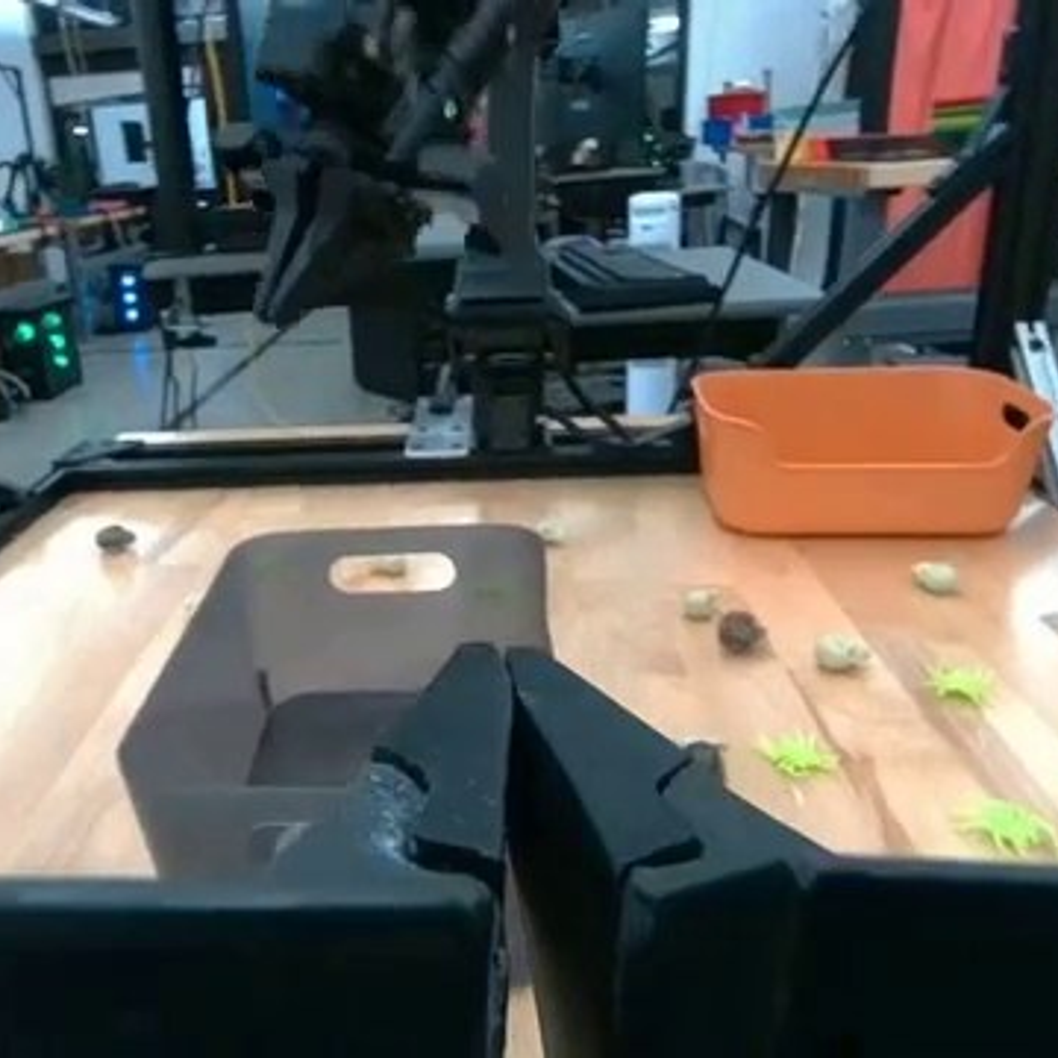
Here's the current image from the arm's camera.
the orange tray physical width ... 20.5 centimeters
